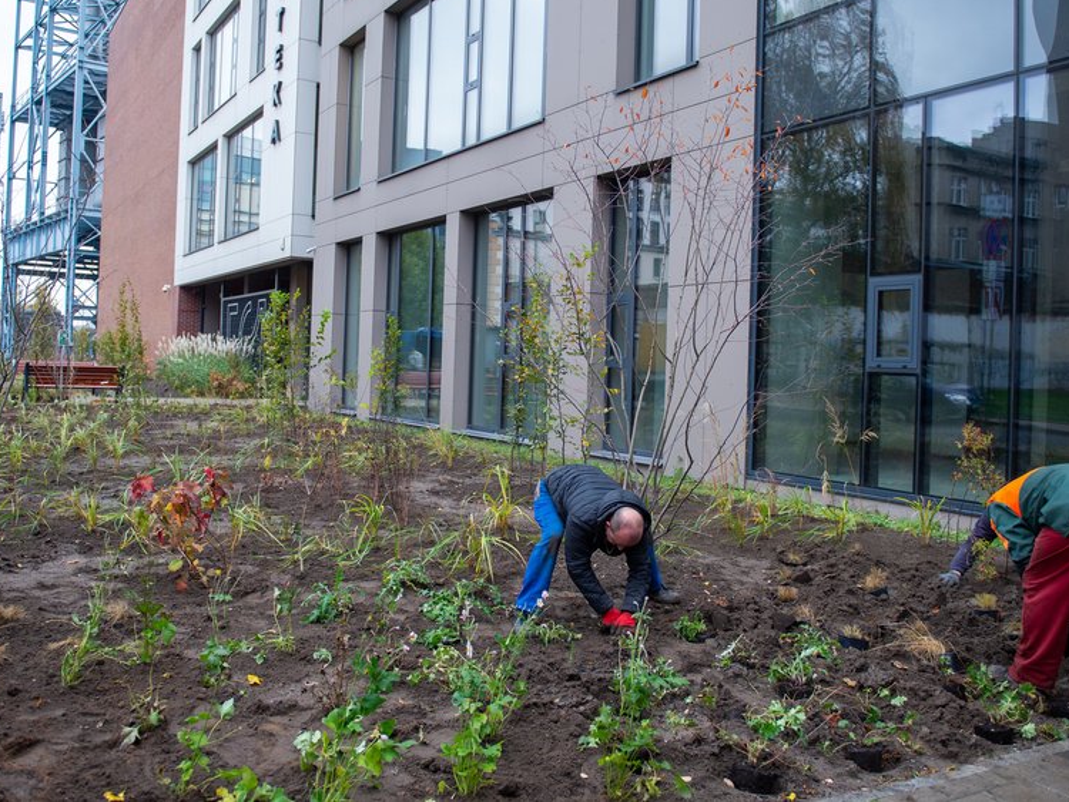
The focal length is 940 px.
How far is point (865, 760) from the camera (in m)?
3.588
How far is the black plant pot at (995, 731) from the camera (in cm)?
385.0
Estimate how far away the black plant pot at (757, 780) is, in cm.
337.9
